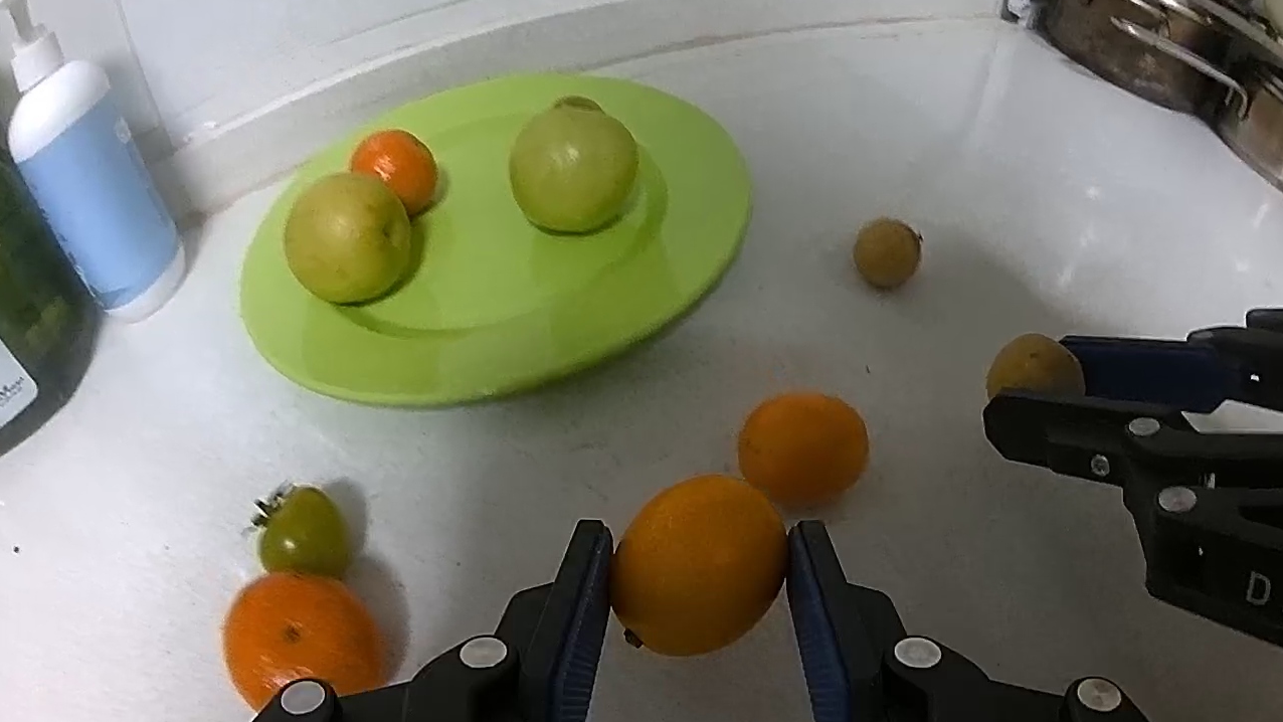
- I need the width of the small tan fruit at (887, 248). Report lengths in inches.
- 1.0 in
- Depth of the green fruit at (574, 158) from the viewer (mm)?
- 211 mm
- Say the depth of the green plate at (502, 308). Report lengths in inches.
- 8.4 in
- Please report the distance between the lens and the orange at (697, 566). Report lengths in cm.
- 10.5 cm
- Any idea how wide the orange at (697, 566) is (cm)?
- 3.6 cm
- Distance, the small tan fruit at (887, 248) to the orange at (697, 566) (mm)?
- 155 mm
